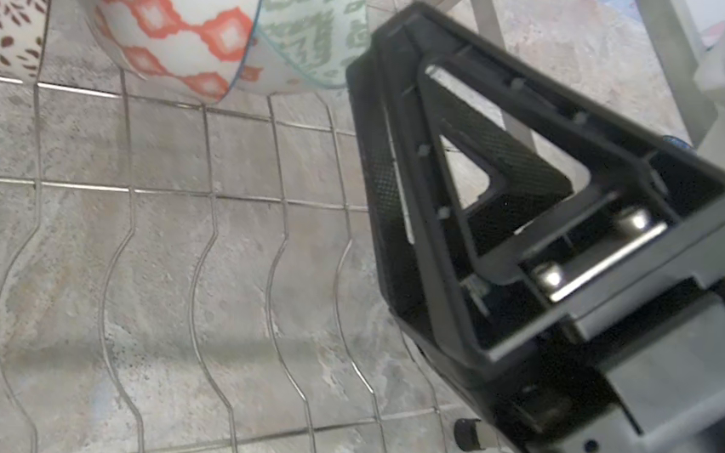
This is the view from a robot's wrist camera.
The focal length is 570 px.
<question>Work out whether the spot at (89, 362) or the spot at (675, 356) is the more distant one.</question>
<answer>I think the spot at (89, 362).</answer>
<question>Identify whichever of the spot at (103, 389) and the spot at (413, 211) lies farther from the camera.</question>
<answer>My answer is the spot at (103, 389).</answer>
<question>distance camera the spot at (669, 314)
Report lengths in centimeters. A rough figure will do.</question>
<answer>14 centimeters from the camera.</answer>
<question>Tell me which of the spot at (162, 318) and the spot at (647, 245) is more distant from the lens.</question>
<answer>The farther one is the spot at (162, 318).</answer>
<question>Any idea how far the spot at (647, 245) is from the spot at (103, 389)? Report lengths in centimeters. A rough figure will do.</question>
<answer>About 18 centimeters.</answer>
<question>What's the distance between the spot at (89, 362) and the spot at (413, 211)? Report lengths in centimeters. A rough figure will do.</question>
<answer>Roughly 15 centimeters.</answer>
